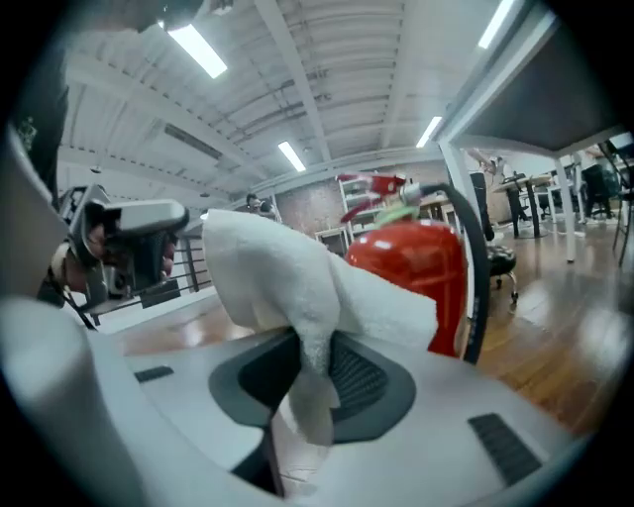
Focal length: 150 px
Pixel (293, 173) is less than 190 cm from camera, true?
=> No.
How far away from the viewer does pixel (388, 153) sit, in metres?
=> It's about 3.427 m away.
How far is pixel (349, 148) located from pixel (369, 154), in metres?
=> Around 0.582 m.
